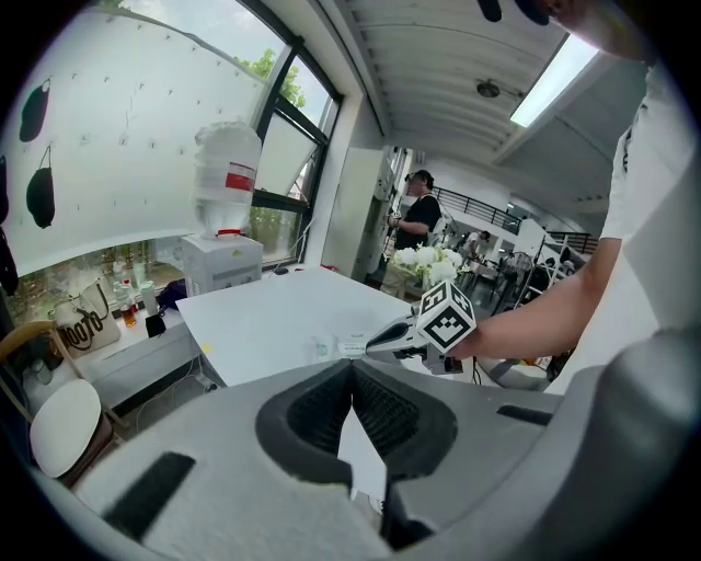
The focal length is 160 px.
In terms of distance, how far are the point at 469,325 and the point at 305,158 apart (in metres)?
2.12

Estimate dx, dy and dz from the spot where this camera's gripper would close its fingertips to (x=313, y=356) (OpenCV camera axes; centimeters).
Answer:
(-8.6, 11.4, 22.2)

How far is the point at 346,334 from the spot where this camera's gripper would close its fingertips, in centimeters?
35.6

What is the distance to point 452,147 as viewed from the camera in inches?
80.77

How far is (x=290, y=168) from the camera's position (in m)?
1.51

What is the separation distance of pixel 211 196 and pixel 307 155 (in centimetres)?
156.4

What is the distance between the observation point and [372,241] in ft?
7.56

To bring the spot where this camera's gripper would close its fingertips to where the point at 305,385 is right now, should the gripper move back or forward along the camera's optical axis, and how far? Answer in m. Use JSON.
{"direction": "back", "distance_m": 0.043}

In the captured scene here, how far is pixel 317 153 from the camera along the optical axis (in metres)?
1.65

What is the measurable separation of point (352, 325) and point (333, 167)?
1.88 meters

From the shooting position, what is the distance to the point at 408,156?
3.91m

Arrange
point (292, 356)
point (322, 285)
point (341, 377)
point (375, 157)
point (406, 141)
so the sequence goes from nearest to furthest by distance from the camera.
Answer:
point (341, 377) < point (292, 356) < point (322, 285) < point (375, 157) < point (406, 141)

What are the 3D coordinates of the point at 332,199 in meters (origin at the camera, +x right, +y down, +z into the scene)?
(-0.201, -0.903, 1.780)

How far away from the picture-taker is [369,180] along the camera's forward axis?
1.60 metres

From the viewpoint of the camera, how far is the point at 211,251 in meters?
0.51

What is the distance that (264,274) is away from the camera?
1590 mm

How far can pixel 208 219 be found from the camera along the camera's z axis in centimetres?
53.0

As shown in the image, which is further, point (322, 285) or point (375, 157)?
point (375, 157)

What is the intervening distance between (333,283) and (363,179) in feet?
4.60

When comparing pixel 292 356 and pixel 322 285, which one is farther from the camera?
pixel 322 285

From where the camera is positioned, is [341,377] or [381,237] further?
[381,237]

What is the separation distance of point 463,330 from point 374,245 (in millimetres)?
2319

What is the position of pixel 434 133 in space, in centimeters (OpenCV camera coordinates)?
(143.3, -248.6, 208.8)

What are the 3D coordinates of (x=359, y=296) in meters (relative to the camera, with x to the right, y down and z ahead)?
(0.042, 0.075, 0.708)

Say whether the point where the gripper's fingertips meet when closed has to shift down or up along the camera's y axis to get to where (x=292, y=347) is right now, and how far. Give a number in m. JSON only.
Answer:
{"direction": "down", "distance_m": 0.104}

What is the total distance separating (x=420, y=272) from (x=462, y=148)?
312.4 cm

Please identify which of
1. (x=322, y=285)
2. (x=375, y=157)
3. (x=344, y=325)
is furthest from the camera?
(x=375, y=157)
